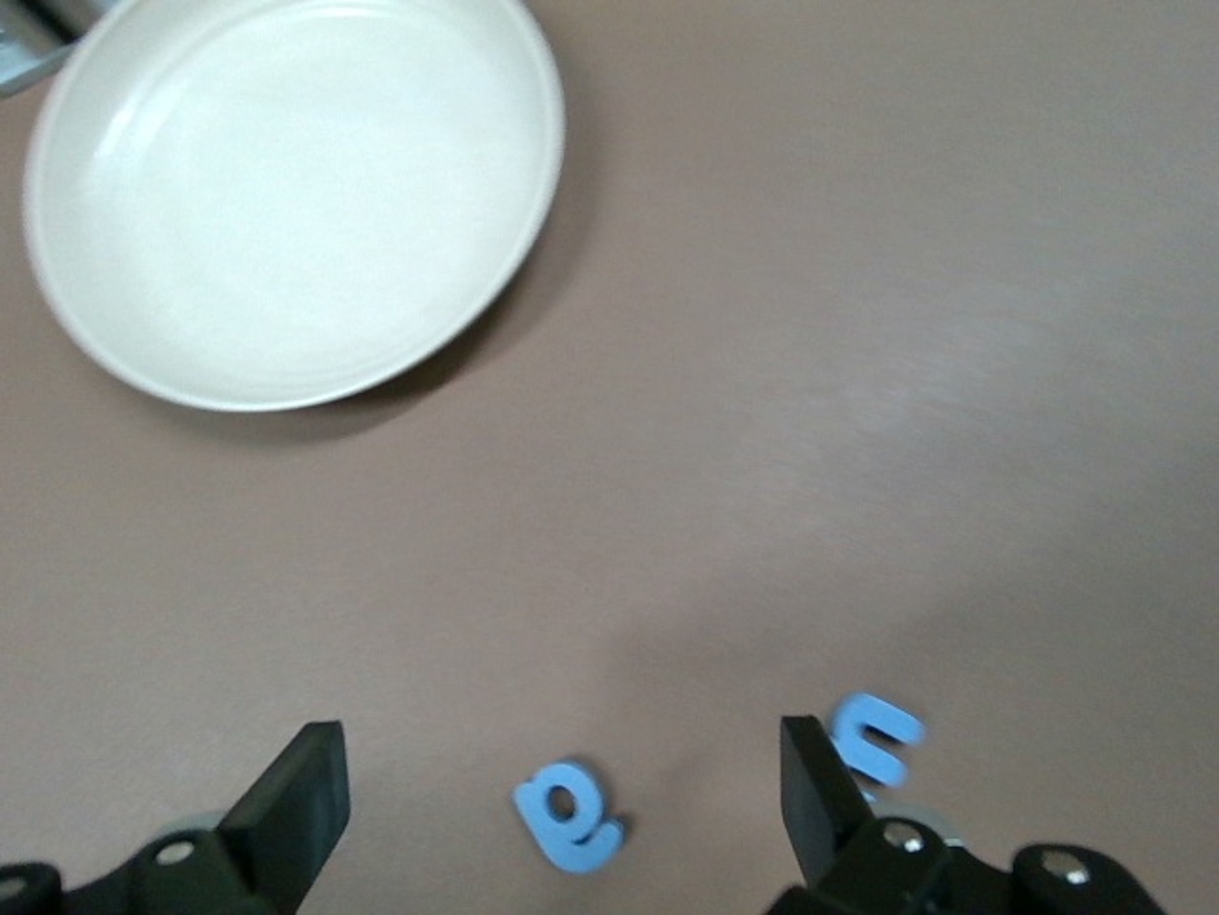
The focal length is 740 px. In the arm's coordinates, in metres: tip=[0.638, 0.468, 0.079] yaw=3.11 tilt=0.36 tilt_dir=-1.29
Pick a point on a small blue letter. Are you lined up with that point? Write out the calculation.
Small blue letter: pixel (581, 839)
Spot straight below the gripper: (608, 695)
Offset right in the picture ≈ -0.010 m
Offset up in the picture ≈ -0.044 m
Picture right, in the arm's axes = (cos(yaw), sin(yaw)) = (cos(3.11), sin(3.11)) = (-1.000, 0.032)
Picture up, in the arm's axes = (-sin(yaw), cos(yaw)) = (-0.032, -1.000)
Move = offset right · picture right + offset up · picture up = -0.010 · (-1.000, 0.032) + (-0.044) · (-0.032, -1.000) = (0.011, 0.044) m
Target = tip + move = (0.638, 0.468) + (0.011, 0.044) = (0.649, 0.512) m
Length of the move = √(0.011² + 0.044²) = 0.045 m
Lined up (within 0.02 m)? 0.045 ≥ 0.02, so no
